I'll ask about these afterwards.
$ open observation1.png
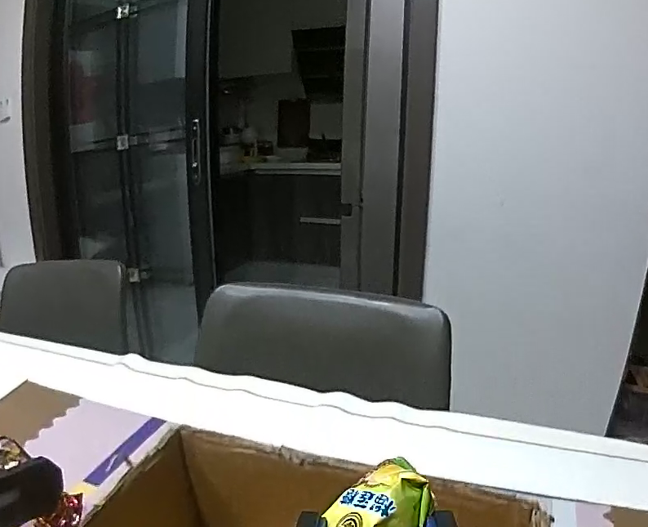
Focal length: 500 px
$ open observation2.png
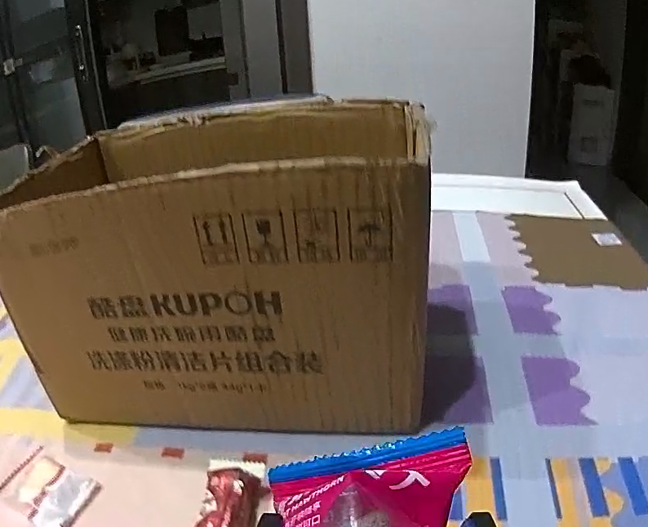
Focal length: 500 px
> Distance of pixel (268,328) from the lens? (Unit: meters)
about 0.23 m
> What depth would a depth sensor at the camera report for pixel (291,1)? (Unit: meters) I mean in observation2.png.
about 1.23 m
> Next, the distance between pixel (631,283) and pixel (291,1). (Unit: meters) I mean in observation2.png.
about 1.17 m
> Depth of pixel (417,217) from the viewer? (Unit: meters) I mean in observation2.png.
about 0.19 m
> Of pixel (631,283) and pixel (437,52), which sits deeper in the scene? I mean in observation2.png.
pixel (437,52)
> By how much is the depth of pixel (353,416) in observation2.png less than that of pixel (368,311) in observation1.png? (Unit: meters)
0.41 m
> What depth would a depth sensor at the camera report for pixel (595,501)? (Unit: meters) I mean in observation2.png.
about 0.20 m
